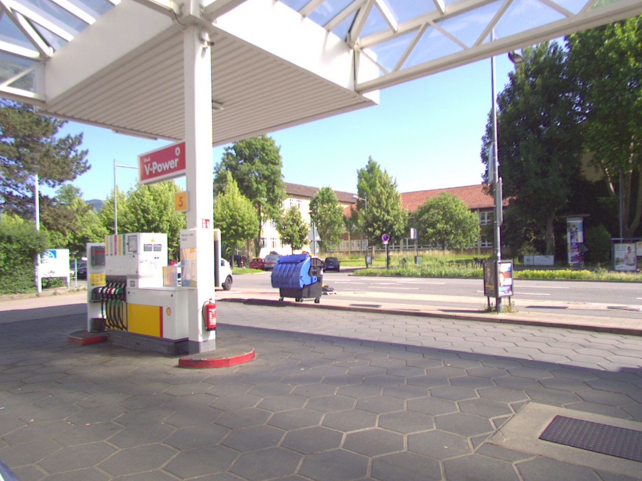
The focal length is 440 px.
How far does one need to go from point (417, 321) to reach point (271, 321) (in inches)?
134

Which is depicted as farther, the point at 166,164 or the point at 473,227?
the point at 473,227

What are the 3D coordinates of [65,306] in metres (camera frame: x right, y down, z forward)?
(-9.08, 2.30, 16.18)

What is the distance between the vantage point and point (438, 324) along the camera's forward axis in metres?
9.18

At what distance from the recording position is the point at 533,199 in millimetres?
37669

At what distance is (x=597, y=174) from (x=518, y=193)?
10241 mm

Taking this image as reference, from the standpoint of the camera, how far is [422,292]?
20242mm

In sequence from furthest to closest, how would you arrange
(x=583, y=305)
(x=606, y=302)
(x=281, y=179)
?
1. (x=281, y=179)
2. (x=606, y=302)
3. (x=583, y=305)

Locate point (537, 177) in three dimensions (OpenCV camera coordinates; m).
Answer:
(17.80, -5.03, 35.48)

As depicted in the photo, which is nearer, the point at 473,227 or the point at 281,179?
the point at 473,227

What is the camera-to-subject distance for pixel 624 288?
19067 mm

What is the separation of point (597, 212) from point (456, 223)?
62.7 ft

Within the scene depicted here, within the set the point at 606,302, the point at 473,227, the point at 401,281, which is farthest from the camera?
the point at 473,227

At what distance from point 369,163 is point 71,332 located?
54934 millimetres

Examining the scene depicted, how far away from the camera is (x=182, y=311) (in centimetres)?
700

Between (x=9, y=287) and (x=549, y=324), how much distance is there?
21024 millimetres

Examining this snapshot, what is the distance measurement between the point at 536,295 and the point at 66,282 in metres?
23.2

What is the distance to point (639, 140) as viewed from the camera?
32.5m

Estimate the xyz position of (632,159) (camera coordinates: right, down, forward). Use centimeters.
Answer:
(2358, -600, 3229)

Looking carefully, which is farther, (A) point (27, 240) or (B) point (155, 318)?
(A) point (27, 240)

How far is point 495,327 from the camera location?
8.67 m

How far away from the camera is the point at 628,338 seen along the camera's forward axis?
285 inches

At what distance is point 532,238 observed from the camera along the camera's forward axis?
42727 mm
